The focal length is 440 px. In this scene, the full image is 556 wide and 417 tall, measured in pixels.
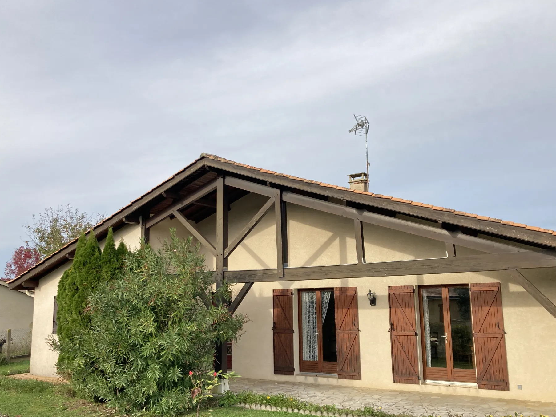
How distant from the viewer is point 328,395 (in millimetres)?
8235

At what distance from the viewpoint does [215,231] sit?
11.5 m

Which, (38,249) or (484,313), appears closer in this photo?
(484,313)

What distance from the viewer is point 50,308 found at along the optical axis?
11862mm

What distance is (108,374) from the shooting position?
7.56m

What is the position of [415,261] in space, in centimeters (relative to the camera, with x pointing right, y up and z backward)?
(216, -83, -681)

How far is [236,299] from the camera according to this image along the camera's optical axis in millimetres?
8386

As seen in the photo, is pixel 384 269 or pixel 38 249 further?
pixel 38 249

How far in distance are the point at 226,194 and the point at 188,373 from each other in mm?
3797

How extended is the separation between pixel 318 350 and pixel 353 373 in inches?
39.0

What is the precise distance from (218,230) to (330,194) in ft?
8.72

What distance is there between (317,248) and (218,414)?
13.8 feet

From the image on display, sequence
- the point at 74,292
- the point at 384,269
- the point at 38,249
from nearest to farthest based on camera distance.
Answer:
the point at 384,269 → the point at 74,292 → the point at 38,249

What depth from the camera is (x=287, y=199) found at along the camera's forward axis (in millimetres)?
8245

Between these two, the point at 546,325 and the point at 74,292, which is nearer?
the point at 546,325

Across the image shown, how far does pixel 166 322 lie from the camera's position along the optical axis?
25.2 ft

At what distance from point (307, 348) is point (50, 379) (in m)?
6.49

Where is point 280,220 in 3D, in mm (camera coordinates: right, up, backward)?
(37, -225, -8115)

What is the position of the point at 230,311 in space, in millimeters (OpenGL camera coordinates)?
(-916, -1969, -8337)

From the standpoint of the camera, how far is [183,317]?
757 cm

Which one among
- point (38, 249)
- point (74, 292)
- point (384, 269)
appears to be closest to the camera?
point (384, 269)

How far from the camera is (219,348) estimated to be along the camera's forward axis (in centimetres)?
893

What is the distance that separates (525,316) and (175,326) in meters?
6.15
